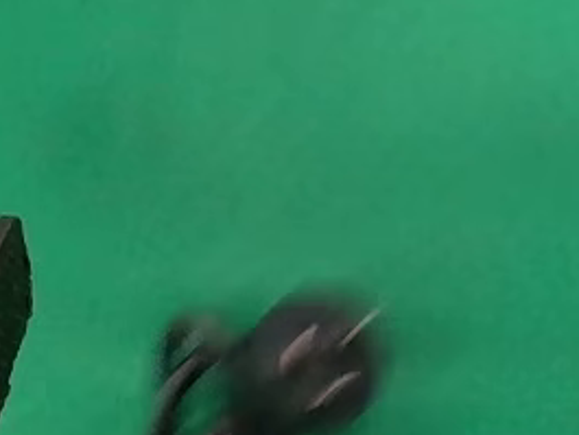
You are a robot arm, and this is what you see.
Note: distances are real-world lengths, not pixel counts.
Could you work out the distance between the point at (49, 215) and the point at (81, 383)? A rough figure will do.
5 cm
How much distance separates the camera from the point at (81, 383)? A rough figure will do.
29 cm
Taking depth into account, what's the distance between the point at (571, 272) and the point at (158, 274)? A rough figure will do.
12 cm
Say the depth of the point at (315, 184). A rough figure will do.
29 cm
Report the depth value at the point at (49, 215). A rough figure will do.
29 cm
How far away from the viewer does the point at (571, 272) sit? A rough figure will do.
28 cm
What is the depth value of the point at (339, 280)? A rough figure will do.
28 cm
